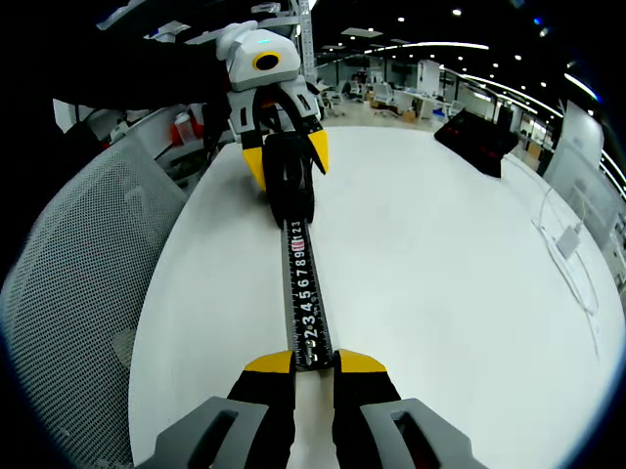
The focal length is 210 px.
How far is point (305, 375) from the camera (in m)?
0.115
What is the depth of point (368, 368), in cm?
8.1
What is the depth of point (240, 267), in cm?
17.9
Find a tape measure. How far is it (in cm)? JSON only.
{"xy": [311, 347], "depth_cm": 11.7}
